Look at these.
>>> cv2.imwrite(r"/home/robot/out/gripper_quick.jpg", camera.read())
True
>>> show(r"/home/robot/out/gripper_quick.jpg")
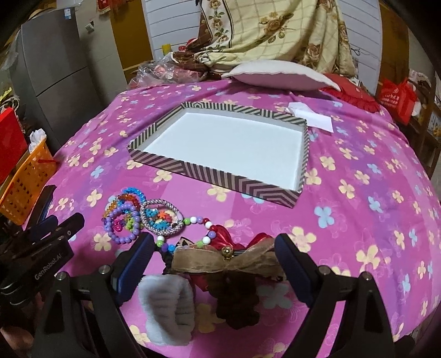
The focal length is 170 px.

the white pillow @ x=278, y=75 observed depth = 44.1 centimetres
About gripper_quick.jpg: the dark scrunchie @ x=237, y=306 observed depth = 13.2 centimetres
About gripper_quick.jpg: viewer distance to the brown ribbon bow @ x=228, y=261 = 16.2 centimetres
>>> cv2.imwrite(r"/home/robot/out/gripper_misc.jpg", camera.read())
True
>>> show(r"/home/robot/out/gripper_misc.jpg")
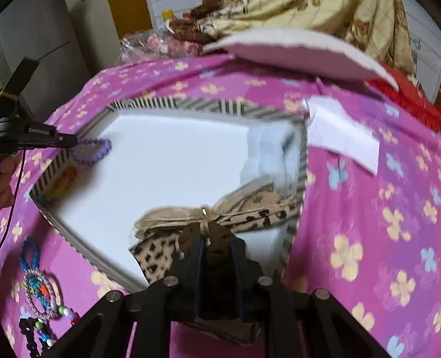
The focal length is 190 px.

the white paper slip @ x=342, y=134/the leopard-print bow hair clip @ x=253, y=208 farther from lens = the white paper slip
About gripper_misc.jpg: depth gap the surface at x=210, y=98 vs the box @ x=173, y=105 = 5.3 centimetres
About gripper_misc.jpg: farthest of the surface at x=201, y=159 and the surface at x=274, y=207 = the surface at x=201, y=159
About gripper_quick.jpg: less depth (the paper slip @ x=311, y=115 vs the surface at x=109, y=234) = the surface at x=109, y=234
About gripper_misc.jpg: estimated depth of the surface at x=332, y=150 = 20.5 centimetres
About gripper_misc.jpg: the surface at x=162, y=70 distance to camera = 48.9 centimetres
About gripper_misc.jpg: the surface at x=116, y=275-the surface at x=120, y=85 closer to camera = the surface at x=116, y=275
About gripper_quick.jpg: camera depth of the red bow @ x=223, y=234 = 20.4 centimetres
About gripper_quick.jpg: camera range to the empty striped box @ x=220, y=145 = 33.4 centimetres
